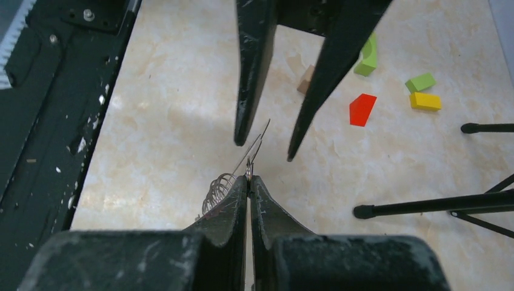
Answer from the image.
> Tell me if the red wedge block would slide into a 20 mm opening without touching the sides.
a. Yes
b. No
b.
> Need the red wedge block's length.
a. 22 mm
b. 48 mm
b.
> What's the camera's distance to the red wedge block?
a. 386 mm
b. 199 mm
a.
